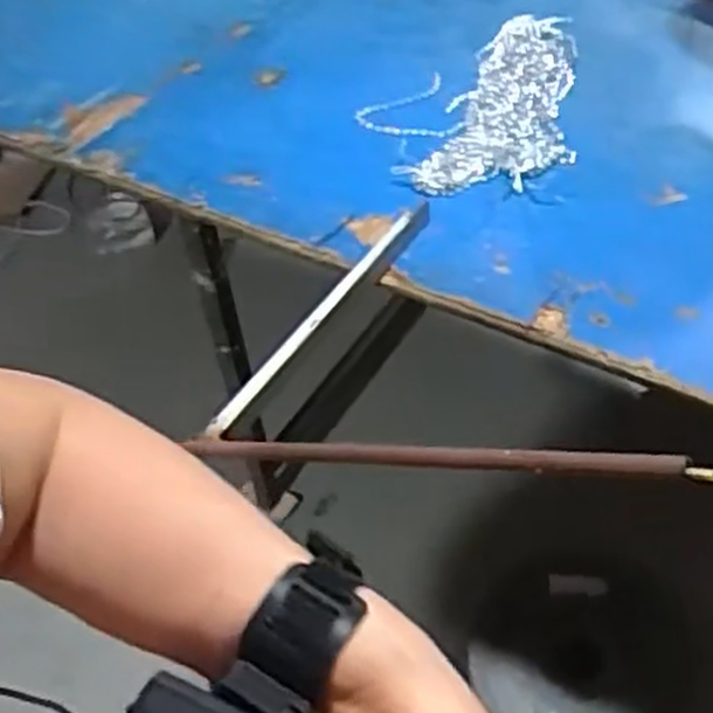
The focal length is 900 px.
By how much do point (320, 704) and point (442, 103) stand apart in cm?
87.7

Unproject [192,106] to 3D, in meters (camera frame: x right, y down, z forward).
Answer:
(-0.198, -0.312, 1.166)

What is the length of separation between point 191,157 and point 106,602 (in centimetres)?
76.2

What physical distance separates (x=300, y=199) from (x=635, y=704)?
75.8cm

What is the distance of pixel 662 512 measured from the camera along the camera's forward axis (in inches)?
45.81

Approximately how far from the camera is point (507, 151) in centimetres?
97.9

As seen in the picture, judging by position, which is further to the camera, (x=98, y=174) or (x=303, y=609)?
(x=98, y=174)

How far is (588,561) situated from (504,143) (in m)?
0.578

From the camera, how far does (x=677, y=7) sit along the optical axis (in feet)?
4.077

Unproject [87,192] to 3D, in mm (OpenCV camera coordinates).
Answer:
(-572, -363, 2100)

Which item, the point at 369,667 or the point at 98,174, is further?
the point at 98,174

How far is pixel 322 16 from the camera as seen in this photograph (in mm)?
1340

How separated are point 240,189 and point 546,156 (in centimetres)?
33.8

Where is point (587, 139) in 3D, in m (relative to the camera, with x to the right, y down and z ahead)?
(0.273, -0.258, 1.031)

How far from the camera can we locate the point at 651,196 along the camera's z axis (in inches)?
36.46

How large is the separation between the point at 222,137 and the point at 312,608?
2.687 ft

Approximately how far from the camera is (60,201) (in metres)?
2.339

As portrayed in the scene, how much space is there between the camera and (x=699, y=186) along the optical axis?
3.102 feet

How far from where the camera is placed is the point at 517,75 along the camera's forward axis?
1092 mm

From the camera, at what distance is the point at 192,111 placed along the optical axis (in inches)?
45.49
